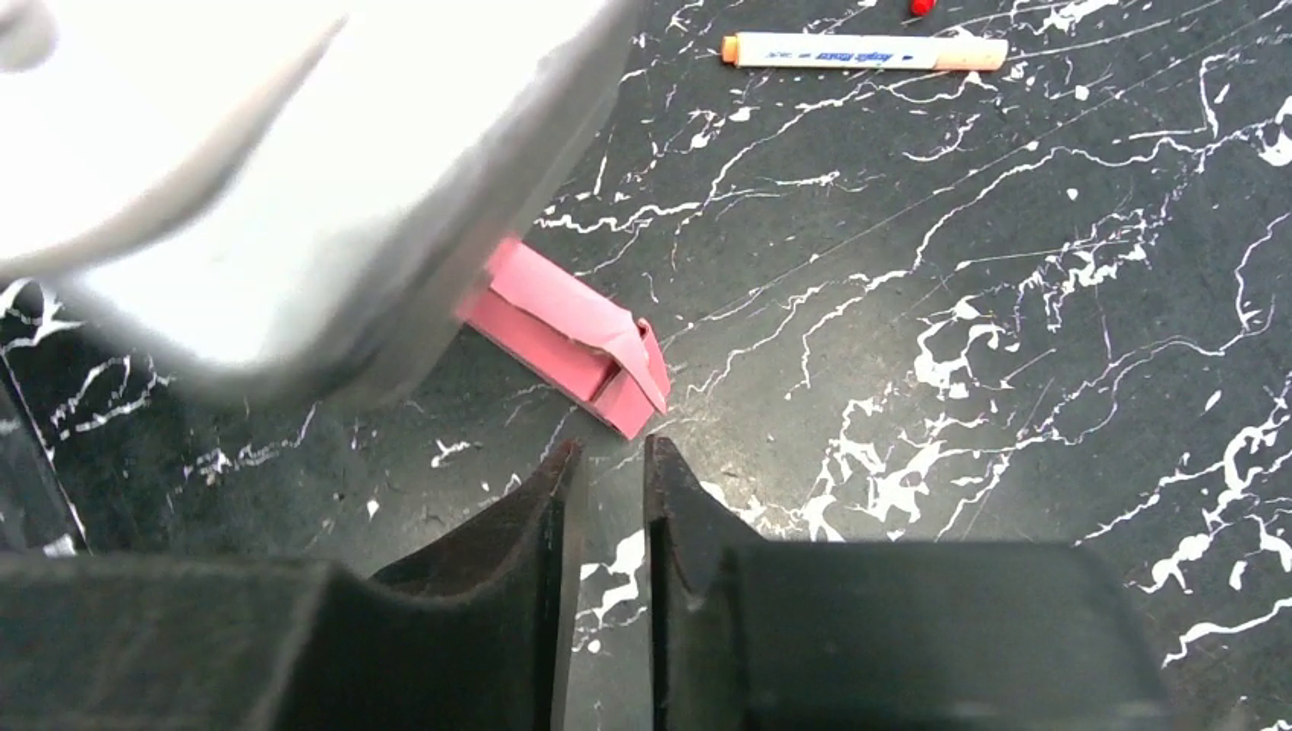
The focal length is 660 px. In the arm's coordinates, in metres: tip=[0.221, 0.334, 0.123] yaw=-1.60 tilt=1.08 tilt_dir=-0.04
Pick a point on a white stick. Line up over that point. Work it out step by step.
White stick: pixel (751, 49)
Going straight down, the gripper lands at: (618, 476)
Error right in the picture ≈ 0.056 m
Error up in the picture ≈ 0.177 m
Picture right, in the arm's axes = (cos(yaw), sin(yaw)) = (cos(-1.60), sin(-1.60)) = (-0.029, -1.000)
Picture up, in the arm's axes = (-sin(yaw), cos(yaw)) = (1.000, -0.029)
Move = error right · picture right + error up · picture up = 0.056 · (-0.029, -1.000) + 0.177 · (1.000, -0.029) = (0.175, -0.061) m
New position = tip + move = (0.221, 0.334) + (0.175, -0.061) = (0.396, 0.273) m
Length of the move = √(0.175² + (-0.061)²) = 0.185 m
Already lined up (within 0.02 m)? 0.185 ≥ 0.02, so no
